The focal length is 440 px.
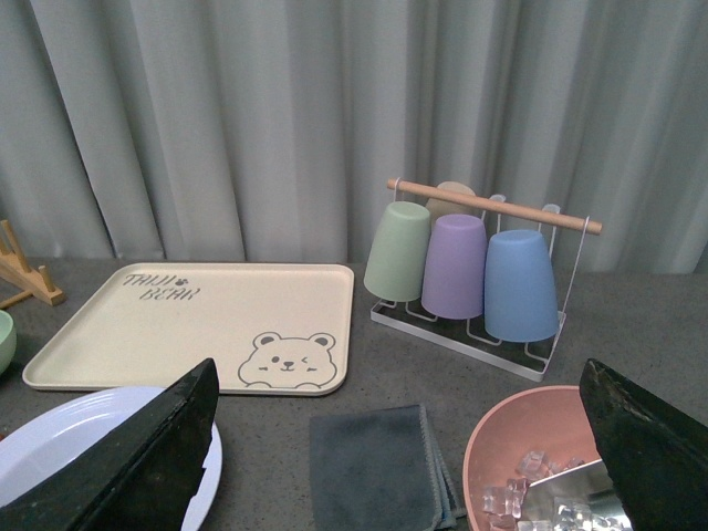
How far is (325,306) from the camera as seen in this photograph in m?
0.630

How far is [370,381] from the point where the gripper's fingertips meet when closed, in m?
0.419

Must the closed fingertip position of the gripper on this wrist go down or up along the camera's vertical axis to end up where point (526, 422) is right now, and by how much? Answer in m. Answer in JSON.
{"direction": "down", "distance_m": 0.101}

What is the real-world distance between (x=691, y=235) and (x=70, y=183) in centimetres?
97.6

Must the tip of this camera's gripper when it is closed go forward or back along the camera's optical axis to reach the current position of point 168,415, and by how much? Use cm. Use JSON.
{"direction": "back", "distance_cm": 2.2}

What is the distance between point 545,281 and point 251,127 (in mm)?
450

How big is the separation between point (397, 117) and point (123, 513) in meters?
0.625

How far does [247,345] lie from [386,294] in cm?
18.9

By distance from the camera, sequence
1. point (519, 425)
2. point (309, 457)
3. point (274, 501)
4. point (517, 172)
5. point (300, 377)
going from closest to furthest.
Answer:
point (519, 425), point (274, 501), point (309, 457), point (300, 377), point (517, 172)

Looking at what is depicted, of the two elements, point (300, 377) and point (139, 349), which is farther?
point (139, 349)

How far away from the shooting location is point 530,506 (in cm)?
32.9

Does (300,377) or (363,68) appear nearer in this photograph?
(300,377)

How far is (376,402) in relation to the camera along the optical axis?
18.87 inches

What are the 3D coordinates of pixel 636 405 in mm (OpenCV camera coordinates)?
(53, 25, 82)

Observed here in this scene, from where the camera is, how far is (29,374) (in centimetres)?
51.2

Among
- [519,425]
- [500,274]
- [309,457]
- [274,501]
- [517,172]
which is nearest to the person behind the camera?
[519,425]

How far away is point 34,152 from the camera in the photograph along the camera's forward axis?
0.659 m

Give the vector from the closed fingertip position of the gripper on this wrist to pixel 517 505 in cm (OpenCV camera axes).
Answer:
(11.6, 15.5, 23.2)

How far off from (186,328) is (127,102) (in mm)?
346

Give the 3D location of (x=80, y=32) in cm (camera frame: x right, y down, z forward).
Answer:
(-35.4, -30.8, 56.2)

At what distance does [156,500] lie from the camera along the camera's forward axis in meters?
0.075

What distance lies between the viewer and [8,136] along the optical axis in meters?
0.651

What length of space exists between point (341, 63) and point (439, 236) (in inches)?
11.71

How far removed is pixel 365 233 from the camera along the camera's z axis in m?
0.741

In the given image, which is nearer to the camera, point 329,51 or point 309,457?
point 309,457

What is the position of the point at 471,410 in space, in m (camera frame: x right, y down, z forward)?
(0.124, 0.148, 0.465)

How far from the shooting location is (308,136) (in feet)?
2.071
